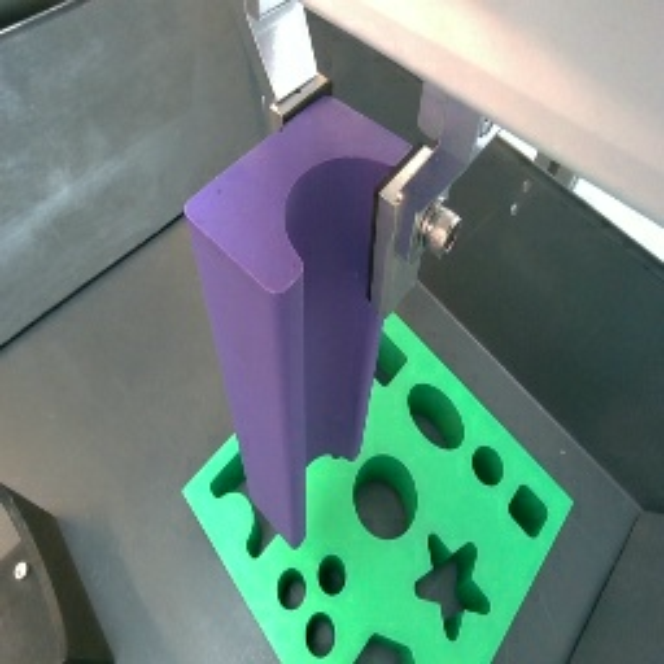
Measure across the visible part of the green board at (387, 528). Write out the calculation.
True size ≈ 23.8 cm
Edges: (260, 625), (510, 435)
Size in pixels = √((510 - 260)² + (625 - 435)²) = 314 px
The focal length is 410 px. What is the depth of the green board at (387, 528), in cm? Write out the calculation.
Depth = focal length · true size / size in pixels = 410 · 23.8 / 314 = 31.1 cm
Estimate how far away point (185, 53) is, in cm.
50.5
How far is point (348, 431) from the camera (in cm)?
22.1
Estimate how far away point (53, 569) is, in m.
0.313
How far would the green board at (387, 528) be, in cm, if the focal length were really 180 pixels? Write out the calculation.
Depth = focal length · true size / size in pixels = 180 · 23.8 / 314 = 13.6 cm
